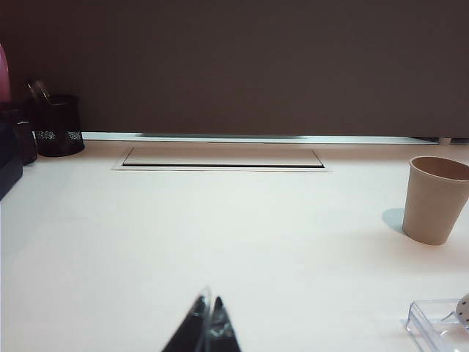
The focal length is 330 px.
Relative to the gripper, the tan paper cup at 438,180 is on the right.
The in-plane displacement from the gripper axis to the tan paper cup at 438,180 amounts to 22.4 centimeters to the right and 10.2 centimeters down.
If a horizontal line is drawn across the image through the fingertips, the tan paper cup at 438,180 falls above it.
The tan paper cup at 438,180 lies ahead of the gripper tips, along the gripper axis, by 25.8 centimeters.
